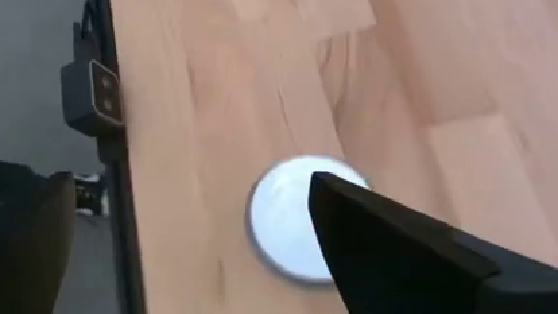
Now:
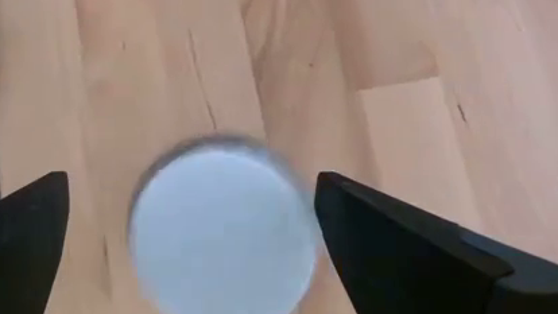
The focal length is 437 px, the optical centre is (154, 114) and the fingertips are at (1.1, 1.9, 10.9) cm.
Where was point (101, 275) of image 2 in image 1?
[217, 283]
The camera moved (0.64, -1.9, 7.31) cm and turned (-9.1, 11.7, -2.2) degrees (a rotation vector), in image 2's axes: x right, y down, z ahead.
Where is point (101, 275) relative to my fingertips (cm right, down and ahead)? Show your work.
In image 1: (217, 283)
Lens distortion: small
Corrected for the turn = (217, 283) rotated by (9.1, -11.7, 2.2) degrees = (121, 207)
Shift in y = 207 − 275 = -68 px
Pixels from centre = 207 − 114 = 93 px
Depth = (focal length × move down − pixels from centre × move ahead) / shift = (437 × (-1.9) − 93 × 7.31) / (-68) = (-830.3 − 679.83) / (-68) = -1510.13 / (-68) = 22.2 cm
Right of the camera = (x − centre x) × depth / focal length = (101 − 154) × 22.2 / 437 = -2.7 cm
Down from the camera = (y − centre y) × depth / focal length = (275 − 114) × 22.2 / 437 = 8.2 cm
Offset = (right, down, depth) − fingertips = (-2.7, 8.2, 22.2) − (1.1, 1.9, 10.9) = (-3.8, 6.3, 11.3) cm
Would the fingertips close on that exact spot? no
